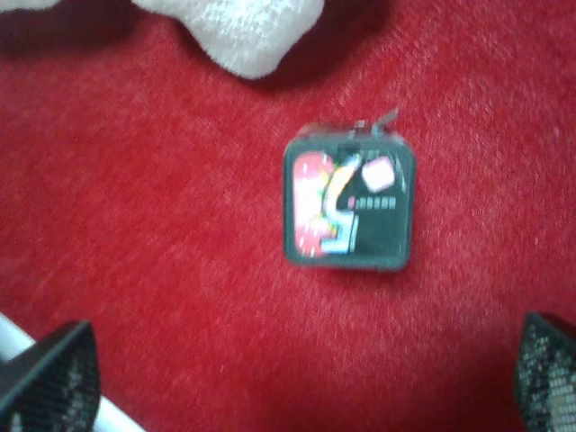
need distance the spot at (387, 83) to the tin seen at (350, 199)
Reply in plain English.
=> Straight-line distance, the spot at (387, 83) to the tin seen at (350, 199): 8.3 centimetres.
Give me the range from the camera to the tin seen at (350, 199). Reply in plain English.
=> Looking through the camera, the tin seen at (350, 199) is about 17.7 centimetres away.
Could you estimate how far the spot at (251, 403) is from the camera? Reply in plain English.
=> The depth at the spot at (251, 403) is 28.7 centimetres.
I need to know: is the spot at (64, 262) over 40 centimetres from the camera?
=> No.
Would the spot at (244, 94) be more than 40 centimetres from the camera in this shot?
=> No.
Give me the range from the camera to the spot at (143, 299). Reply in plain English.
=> From the viewpoint of this photo, the spot at (143, 299) is 27.6 centimetres away.
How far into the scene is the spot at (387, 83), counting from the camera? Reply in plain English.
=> Looking through the camera, the spot at (387, 83) is about 23.8 centimetres away.
